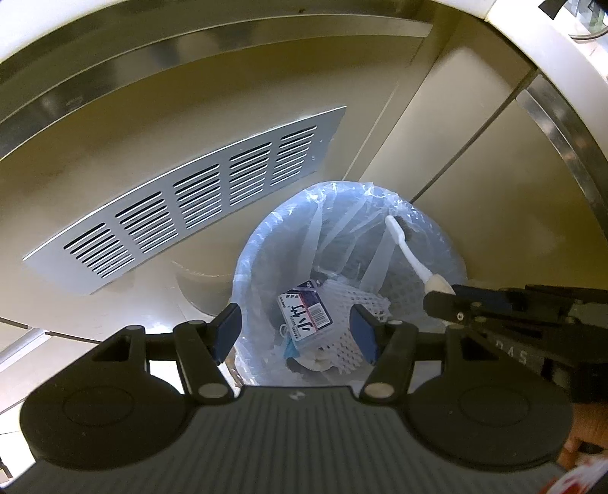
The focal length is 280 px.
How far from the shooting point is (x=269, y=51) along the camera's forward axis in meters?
0.10

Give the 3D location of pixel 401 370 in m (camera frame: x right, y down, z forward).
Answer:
(0.029, 0.035, 0.068)

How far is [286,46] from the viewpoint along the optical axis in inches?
4.11

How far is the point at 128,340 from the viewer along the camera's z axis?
8.1 cm

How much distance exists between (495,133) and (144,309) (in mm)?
372

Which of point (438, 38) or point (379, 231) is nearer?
point (438, 38)

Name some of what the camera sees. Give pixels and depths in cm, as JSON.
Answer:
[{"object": "box", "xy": [306, 315], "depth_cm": 32.8}, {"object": "bin", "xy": [448, 262], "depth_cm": 27.6}]

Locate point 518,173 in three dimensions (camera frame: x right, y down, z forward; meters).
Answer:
(0.189, -0.057, 0.179)

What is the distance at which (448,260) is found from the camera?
0.907 feet

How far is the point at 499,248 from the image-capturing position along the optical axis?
22.9 centimetres

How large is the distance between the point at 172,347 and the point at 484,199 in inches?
10.69

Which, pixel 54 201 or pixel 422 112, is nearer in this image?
pixel 54 201

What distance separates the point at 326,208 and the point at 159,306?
0.677 feet

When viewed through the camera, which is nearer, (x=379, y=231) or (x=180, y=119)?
(x=180, y=119)

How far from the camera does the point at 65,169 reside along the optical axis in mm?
83

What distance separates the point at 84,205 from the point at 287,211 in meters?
0.17

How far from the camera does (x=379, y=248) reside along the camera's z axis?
318 mm

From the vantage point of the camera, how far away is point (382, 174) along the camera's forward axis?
32.5 centimetres
